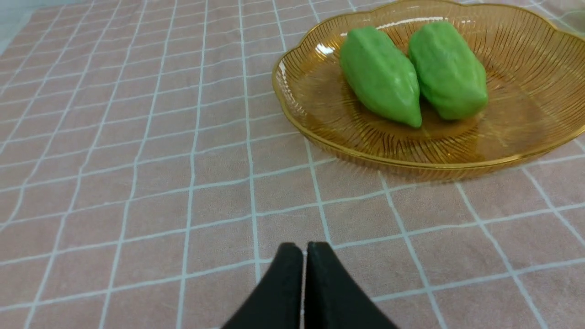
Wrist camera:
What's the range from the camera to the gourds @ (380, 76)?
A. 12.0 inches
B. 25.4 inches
A.
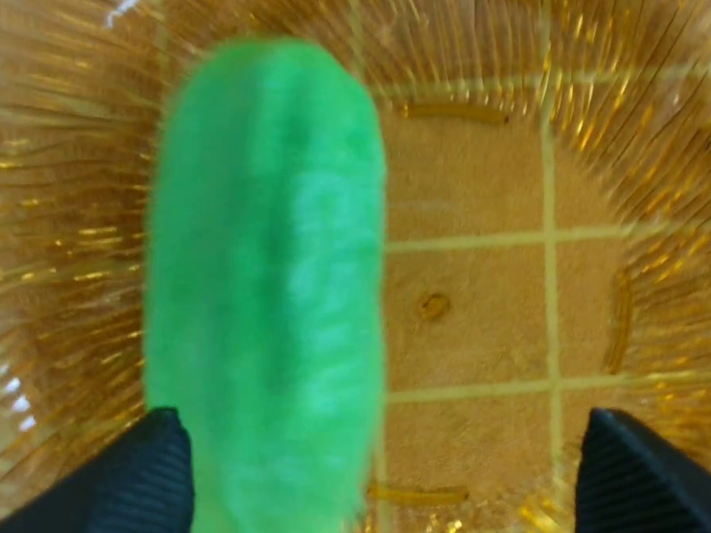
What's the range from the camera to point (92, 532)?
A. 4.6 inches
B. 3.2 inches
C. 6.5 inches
B.
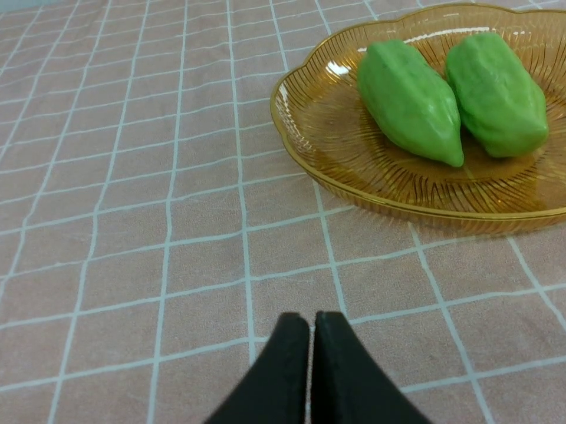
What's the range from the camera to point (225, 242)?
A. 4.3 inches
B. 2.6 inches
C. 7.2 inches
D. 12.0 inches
D.
